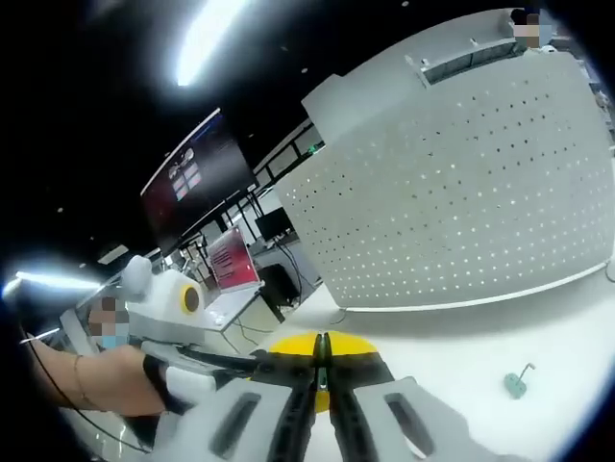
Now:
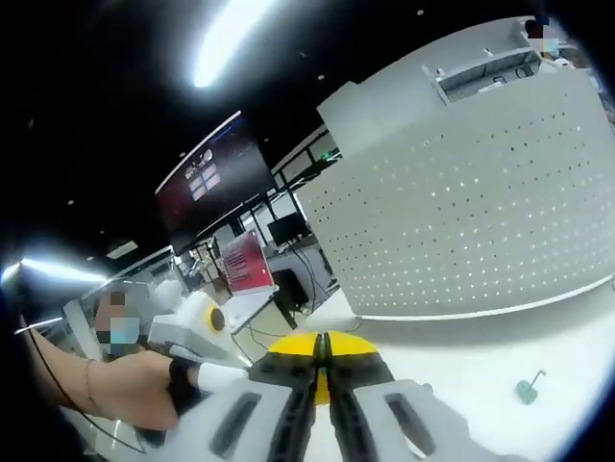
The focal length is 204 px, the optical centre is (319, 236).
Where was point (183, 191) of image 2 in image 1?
[166, 191]
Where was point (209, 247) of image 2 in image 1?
[199, 246]
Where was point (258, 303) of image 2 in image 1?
[245, 299]
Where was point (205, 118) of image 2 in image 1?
[188, 117]
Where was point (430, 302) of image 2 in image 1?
[413, 292]
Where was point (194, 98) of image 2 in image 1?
[177, 96]
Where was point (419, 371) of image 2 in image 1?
[403, 363]
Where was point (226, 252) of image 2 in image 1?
[212, 250]
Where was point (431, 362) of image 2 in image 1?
[416, 354]
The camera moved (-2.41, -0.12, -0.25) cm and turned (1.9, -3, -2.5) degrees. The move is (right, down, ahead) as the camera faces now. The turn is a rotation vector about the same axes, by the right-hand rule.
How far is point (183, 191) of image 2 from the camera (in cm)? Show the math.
Same point in image 1: (166, 191)
Lens distortion: too large to triangulate
Depth ≈ 70.4 cm
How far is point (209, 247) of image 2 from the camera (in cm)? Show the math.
Same point in image 1: (199, 246)
Lens distortion: too large to triangulate
Depth ≈ 397.7 cm
